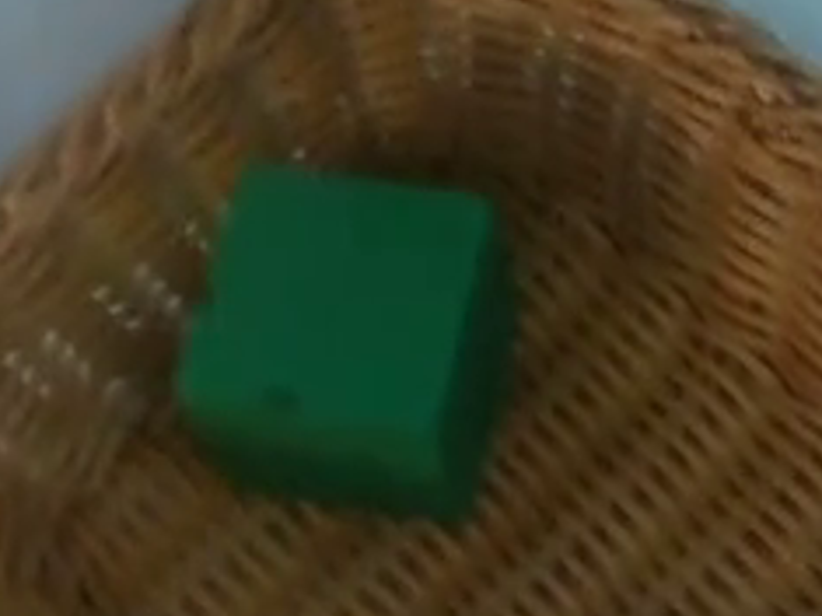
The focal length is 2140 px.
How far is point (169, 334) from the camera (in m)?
0.439
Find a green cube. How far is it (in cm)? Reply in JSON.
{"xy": [348, 351], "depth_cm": 38.8}
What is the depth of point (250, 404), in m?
0.388
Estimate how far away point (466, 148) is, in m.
0.458
